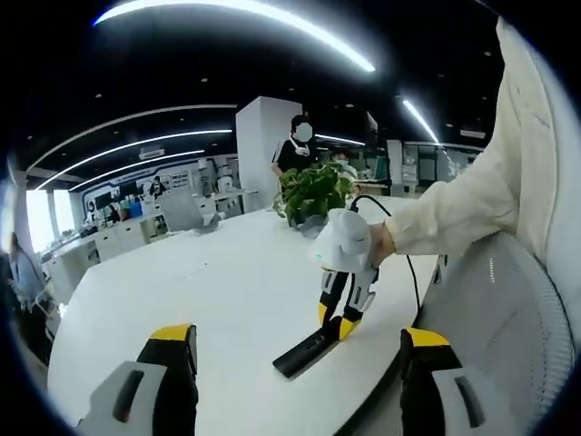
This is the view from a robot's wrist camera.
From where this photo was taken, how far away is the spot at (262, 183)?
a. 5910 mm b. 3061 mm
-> b
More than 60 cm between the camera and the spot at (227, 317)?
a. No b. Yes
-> a
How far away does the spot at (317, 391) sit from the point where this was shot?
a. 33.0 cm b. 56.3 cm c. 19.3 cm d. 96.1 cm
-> c
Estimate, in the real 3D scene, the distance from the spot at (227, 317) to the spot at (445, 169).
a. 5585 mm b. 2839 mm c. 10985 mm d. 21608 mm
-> a
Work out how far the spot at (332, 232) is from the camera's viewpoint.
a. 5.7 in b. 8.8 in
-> b
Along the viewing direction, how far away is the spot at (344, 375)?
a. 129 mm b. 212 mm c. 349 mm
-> b
